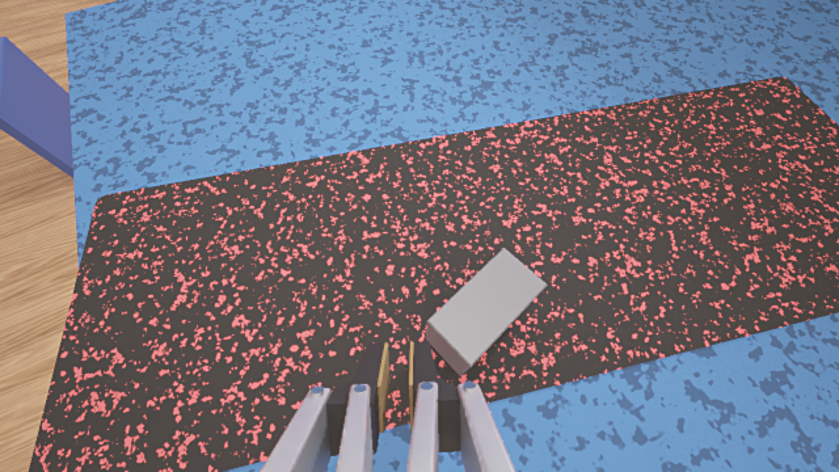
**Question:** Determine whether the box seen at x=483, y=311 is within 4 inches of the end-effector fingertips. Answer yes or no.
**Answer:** yes

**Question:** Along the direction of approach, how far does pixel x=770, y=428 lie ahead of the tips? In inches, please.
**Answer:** 1 inch

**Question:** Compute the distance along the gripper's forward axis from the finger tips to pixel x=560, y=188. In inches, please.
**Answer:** 5 inches

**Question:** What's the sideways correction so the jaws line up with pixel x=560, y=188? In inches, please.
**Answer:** 5 inches to the right

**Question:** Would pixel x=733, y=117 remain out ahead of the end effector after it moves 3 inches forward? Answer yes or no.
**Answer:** yes

